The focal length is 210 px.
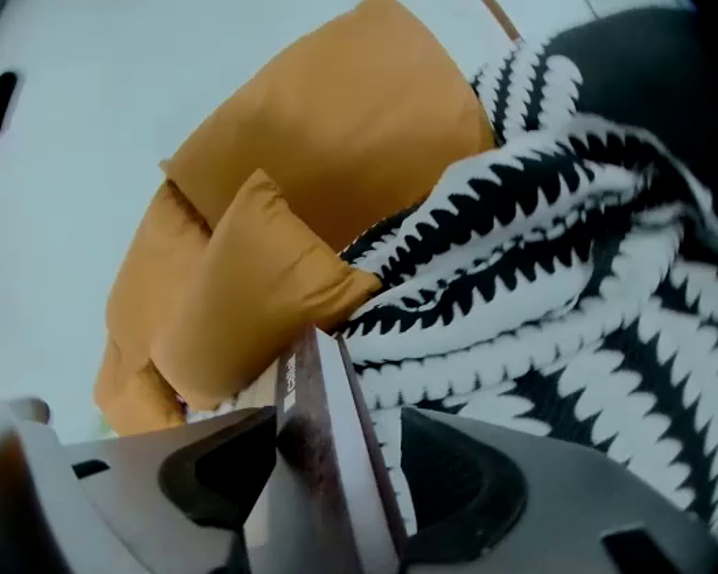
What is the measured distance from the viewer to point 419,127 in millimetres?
231

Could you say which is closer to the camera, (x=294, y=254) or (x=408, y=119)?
(x=294, y=254)

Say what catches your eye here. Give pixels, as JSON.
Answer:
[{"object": "book", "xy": [330, 461]}]

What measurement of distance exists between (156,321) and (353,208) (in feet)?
1.30

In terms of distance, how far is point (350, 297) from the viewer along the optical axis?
0.625 feet

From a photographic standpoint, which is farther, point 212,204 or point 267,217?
point 212,204

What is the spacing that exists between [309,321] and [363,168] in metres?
0.20

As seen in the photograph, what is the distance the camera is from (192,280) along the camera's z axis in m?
0.19

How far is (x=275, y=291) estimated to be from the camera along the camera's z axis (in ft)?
0.56

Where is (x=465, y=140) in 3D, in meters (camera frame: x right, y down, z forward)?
(0.146, -0.198, 0.238)

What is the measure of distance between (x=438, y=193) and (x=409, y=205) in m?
0.14

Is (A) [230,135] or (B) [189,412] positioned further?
(B) [189,412]

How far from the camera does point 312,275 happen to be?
0.18 m

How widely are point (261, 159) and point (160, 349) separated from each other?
0.30m

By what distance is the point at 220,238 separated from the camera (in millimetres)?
172

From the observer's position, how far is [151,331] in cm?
27.1

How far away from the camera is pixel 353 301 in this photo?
192 mm

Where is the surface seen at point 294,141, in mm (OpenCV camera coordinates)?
(-75, -184, 223)
